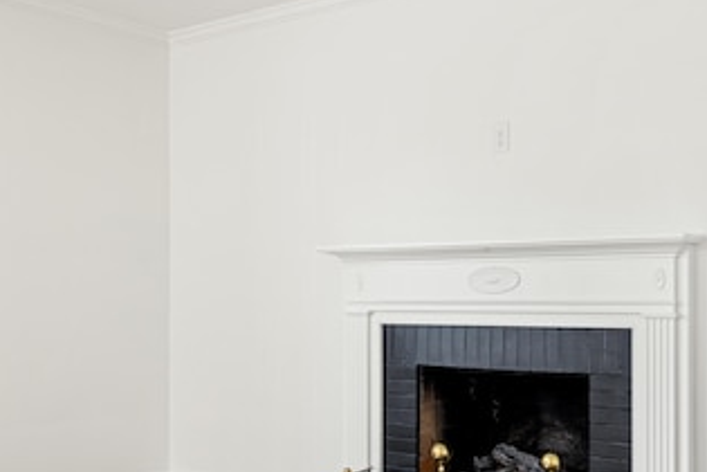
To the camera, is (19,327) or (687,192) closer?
(687,192)

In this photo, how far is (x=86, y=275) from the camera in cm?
504

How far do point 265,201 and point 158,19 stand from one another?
108 cm

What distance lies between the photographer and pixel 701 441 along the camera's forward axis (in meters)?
3.52

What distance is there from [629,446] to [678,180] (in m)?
1.01

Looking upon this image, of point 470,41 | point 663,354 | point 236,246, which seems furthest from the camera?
point 236,246

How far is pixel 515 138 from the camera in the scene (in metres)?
4.09

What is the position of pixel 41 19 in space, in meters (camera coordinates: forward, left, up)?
(4.90, 1.47, 1.02)

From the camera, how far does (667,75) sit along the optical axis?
3.68 m

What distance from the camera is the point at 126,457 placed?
5.14 meters

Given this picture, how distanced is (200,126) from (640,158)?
2452 millimetres

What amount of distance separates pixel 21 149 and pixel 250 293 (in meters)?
1.26

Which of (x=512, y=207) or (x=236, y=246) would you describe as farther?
(x=236, y=246)

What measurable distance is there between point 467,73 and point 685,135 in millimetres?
1018

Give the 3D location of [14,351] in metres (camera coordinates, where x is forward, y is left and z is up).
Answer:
(4.72, 1.56, -0.54)

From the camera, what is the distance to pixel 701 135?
11.8 feet

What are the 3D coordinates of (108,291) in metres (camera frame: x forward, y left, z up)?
(5.12, 1.23, -0.28)

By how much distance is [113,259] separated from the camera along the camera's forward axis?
516 centimetres

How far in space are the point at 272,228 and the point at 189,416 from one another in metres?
1.14

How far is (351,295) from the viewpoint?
4.44m

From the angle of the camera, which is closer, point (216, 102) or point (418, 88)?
point (418, 88)

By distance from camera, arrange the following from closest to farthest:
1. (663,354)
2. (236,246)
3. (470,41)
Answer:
(663,354), (470,41), (236,246)

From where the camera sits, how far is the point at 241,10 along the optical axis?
498 centimetres
